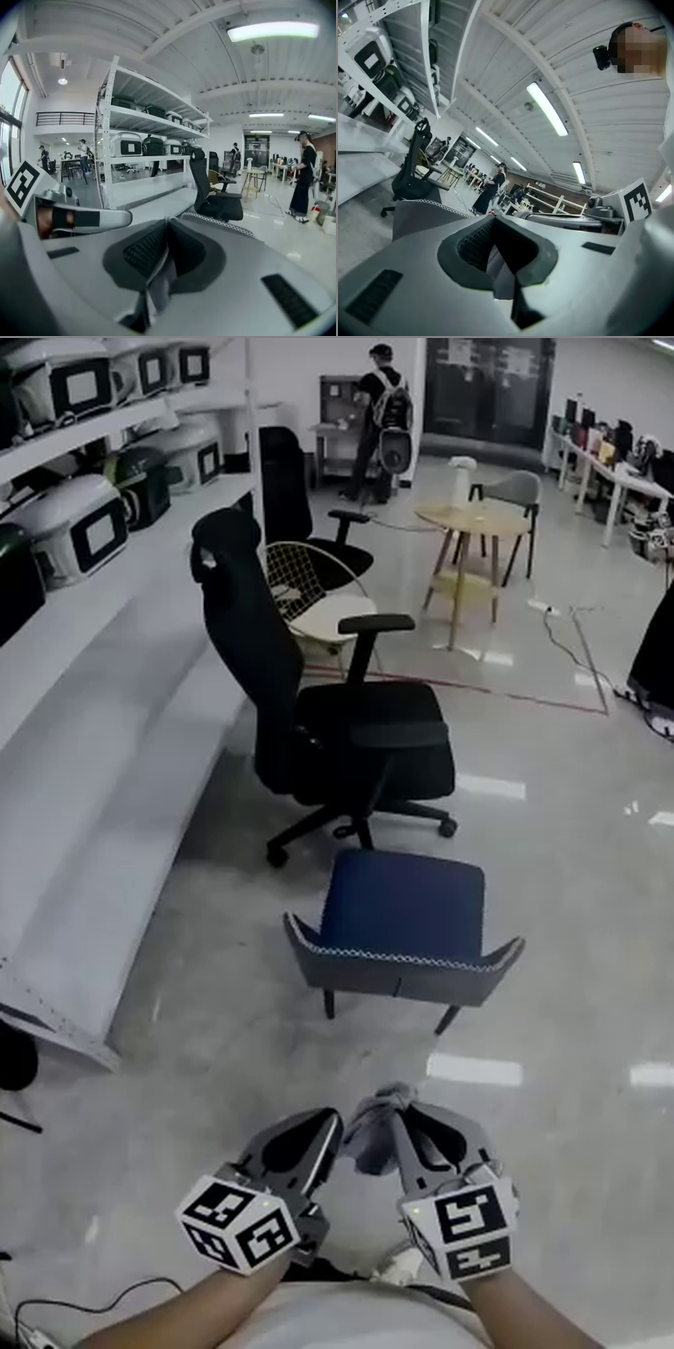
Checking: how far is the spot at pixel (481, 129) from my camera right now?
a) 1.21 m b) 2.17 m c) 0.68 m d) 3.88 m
d
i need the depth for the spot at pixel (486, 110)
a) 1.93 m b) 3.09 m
b
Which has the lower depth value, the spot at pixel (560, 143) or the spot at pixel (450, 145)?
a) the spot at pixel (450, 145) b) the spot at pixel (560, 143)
b
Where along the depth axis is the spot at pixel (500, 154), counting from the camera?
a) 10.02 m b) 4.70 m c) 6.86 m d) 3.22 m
b
